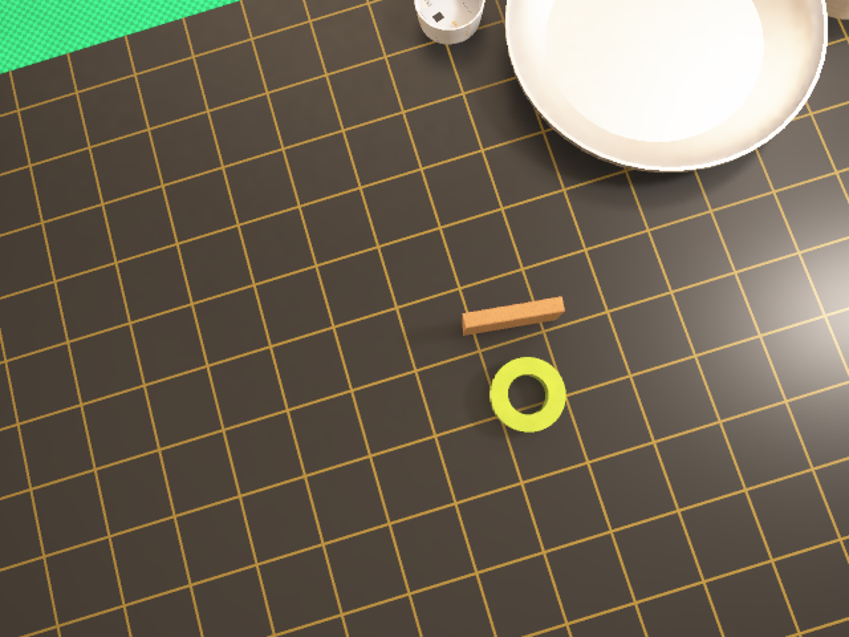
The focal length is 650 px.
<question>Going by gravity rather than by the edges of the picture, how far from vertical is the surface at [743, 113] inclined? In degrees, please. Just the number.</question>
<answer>70</answer>
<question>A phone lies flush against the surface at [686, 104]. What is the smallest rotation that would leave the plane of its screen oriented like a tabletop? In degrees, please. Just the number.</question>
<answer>0</answer>
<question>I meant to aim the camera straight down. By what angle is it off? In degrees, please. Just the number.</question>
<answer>9</answer>
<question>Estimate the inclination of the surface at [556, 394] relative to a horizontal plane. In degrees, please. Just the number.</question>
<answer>1</answer>
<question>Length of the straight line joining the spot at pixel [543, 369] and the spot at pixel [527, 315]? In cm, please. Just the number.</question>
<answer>4.9</answer>
